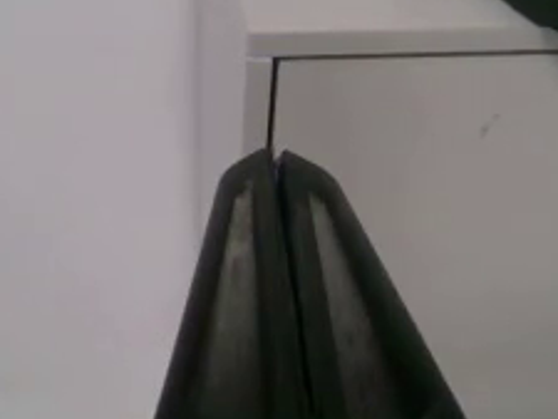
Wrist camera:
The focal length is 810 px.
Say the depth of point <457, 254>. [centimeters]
30.3 centimeters
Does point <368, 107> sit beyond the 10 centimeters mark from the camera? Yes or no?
yes
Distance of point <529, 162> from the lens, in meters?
0.277 meters
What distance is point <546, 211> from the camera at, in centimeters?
29.6 centimeters
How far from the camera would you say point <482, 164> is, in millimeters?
274 millimeters
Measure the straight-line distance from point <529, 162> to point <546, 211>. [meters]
0.028 meters
